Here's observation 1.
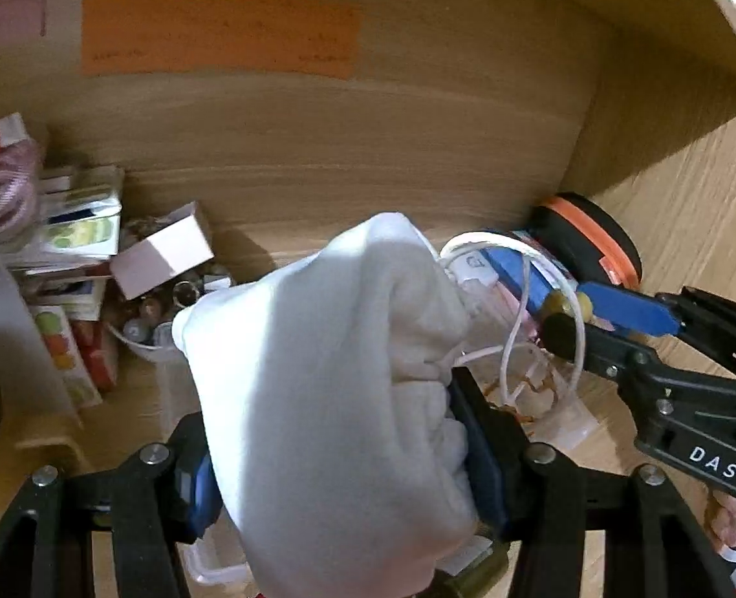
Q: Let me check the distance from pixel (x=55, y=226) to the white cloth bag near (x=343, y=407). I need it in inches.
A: Straight line: 8.2 inches.
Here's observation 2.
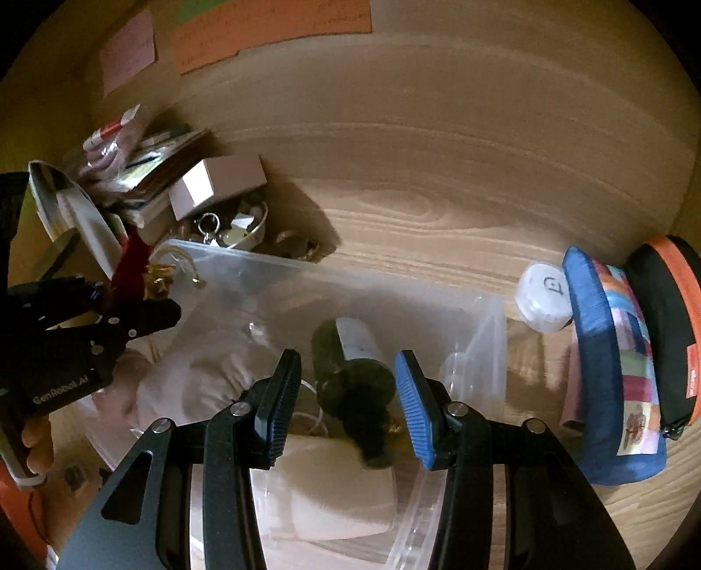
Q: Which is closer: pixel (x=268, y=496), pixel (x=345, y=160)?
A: Pixel (x=268, y=496).
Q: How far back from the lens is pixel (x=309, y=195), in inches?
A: I'd estimate 9.7 inches.
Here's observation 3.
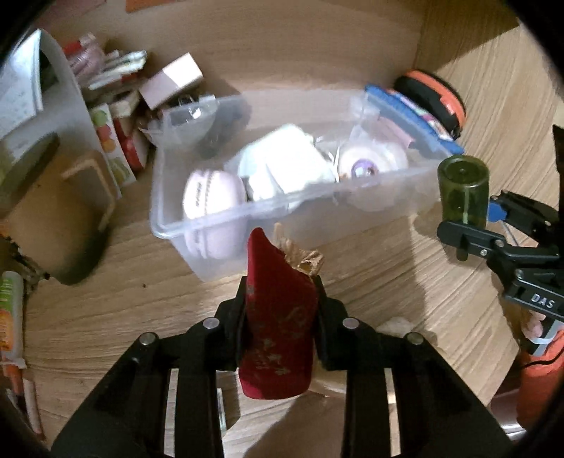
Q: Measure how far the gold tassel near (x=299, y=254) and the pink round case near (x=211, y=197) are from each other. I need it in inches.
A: I get 2.3 inches.
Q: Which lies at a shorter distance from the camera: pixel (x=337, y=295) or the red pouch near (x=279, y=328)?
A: Closer: the red pouch near (x=279, y=328)
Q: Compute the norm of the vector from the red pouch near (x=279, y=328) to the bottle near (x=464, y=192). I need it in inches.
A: Roughly 5.0 inches.
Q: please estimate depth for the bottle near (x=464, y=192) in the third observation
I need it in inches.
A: It's roughly 3.7 inches from the lens.
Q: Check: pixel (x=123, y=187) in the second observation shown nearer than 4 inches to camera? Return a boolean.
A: false
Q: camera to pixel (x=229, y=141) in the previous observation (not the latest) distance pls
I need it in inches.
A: About 8.8 inches.
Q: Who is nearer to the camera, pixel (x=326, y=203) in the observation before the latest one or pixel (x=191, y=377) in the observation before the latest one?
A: Pixel (x=191, y=377) in the observation before the latest one is nearer.
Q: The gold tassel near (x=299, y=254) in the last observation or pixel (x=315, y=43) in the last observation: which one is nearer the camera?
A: Going with the gold tassel near (x=299, y=254) in the last observation.
